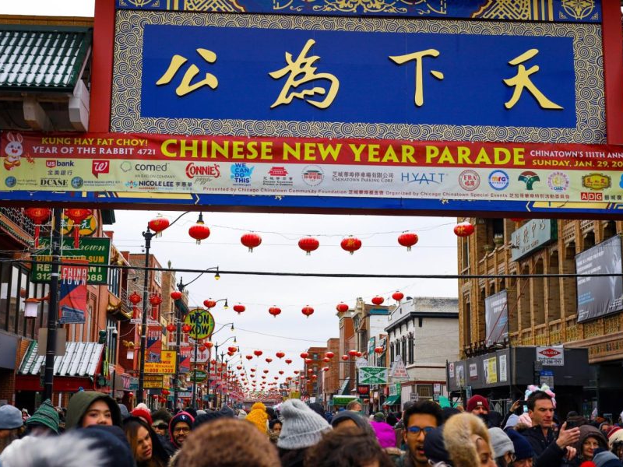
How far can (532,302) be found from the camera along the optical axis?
36.3 m

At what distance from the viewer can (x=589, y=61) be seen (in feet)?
37.3

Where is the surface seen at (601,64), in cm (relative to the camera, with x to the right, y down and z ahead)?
(408, -237, 1138)

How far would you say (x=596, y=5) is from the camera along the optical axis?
11514mm

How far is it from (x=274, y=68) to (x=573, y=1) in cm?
436

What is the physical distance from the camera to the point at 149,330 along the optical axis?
164 feet

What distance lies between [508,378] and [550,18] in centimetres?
1824

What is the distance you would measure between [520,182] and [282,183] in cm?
318

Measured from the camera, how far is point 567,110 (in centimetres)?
1115

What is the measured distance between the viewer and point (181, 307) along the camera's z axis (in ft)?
257

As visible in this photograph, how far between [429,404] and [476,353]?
38.9 meters

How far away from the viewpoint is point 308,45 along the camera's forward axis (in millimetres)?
11126

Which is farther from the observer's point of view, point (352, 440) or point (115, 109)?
point (115, 109)

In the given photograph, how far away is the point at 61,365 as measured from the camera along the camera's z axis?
102 ft

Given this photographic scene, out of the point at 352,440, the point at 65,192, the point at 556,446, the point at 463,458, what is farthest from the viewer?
the point at 65,192

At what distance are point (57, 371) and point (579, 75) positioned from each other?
24653 millimetres

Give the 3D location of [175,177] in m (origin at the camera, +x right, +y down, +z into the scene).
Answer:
(-1.79, -0.73, 10.58)

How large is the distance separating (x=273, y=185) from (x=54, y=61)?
10.8 feet

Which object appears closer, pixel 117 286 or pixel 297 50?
pixel 297 50

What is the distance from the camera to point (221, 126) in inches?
426

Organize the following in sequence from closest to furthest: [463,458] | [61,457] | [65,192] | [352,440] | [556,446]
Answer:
[61,457] → [352,440] → [463,458] → [556,446] → [65,192]

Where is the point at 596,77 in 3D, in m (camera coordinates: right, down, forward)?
(3.99, -2.19, 11.33)

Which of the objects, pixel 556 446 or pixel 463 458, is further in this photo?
pixel 556 446
